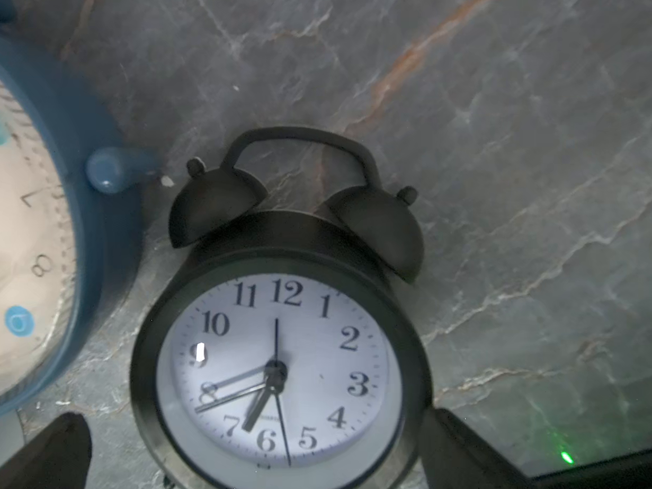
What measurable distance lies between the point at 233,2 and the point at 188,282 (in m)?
0.085

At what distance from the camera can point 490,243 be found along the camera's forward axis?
0.453 feet

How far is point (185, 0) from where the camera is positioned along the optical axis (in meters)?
0.107

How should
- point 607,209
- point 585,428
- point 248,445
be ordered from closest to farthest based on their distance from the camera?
point 248,445 → point 607,209 → point 585,428

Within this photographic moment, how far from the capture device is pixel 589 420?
160 mm

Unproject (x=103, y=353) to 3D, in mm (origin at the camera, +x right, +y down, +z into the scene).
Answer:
(-93, 43, 136)

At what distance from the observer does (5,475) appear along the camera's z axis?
0.202ft

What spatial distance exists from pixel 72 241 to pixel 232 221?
0.160ft

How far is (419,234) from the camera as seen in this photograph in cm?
13.2

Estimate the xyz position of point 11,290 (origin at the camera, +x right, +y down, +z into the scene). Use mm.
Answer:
(-100, 14, 97)

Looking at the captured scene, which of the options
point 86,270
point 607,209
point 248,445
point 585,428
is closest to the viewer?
point 86,270

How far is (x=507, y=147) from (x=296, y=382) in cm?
9.8

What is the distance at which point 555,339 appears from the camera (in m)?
0.150

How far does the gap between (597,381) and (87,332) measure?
180mm

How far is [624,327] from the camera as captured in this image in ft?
0.493

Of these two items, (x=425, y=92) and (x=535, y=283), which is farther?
(x=535, y=283)

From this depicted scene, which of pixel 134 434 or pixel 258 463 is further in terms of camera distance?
pixel 134 434

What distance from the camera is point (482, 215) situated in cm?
13.5

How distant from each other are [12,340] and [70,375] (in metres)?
0.044

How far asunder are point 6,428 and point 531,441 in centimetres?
21.9

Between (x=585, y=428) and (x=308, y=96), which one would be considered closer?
(x=308, y=96)

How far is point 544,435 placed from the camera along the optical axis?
160mm

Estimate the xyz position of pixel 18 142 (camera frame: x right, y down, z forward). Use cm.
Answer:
(-8.7, -2.7, 8.5)
